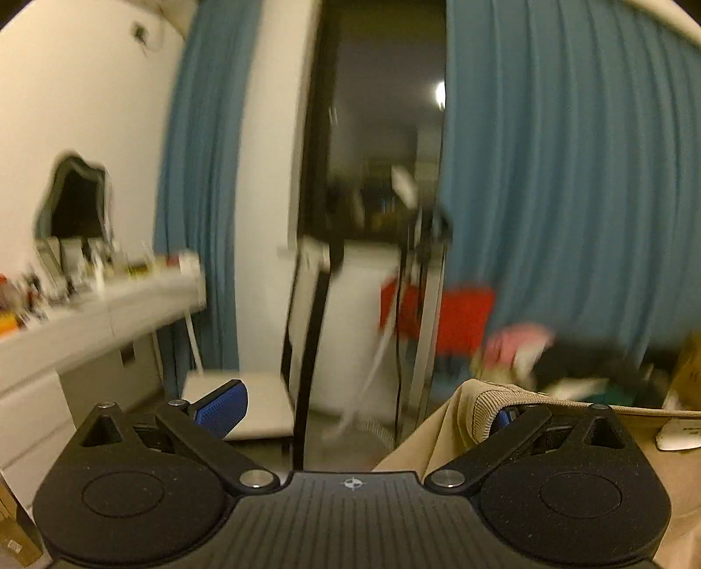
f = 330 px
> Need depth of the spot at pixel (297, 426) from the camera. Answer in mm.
896 millimetres
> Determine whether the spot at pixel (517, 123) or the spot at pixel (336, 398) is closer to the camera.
The spot at pixel (517, 123)
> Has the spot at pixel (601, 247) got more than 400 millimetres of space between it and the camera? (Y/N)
Y
